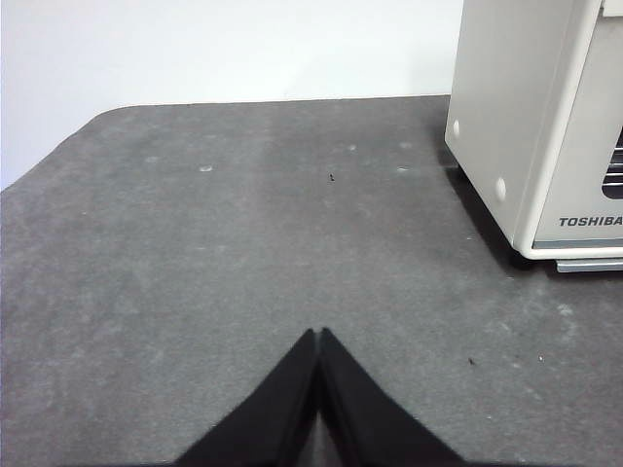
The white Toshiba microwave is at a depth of 27.3 cm.
